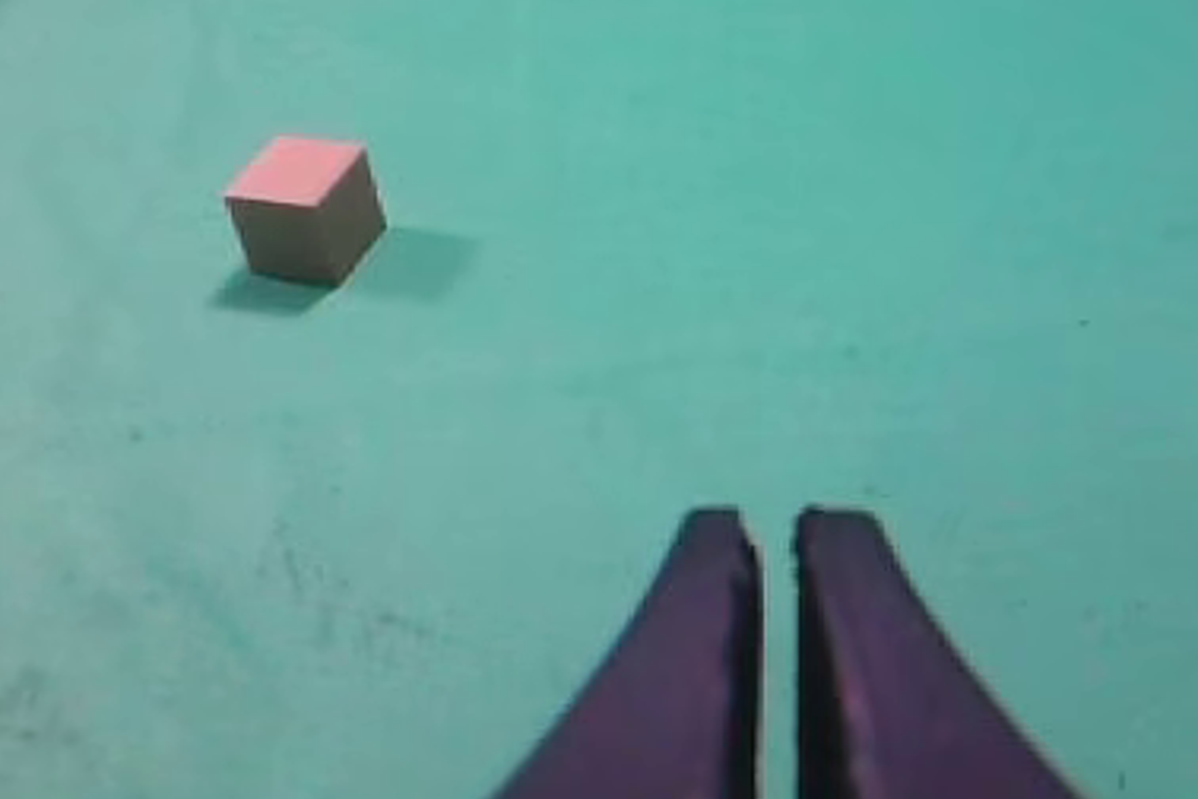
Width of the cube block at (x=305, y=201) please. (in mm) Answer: 40 millimetres
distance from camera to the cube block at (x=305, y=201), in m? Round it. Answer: 0.41 metres
